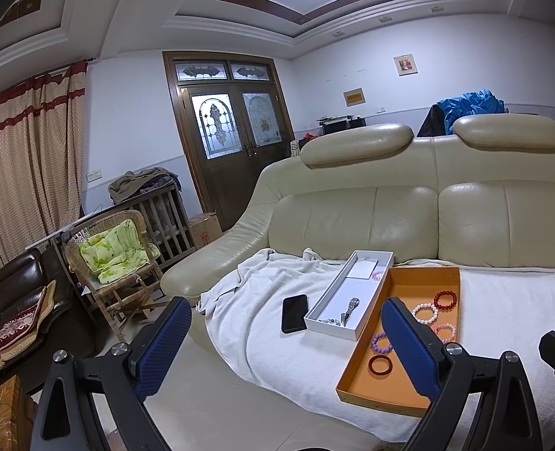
Range to the spot at pixel (194, 180)? Round it. Don't use digits.
Two hundred eighty-seven centimetres
Is it more than 36 centimetres from the camera to the spot at pixel (232, 366)?
Yes
Estimate the distance between the camera and the spot at pixel (257, 127). Round it. Don't use digits.
Three hundred sixty-eight centimetres
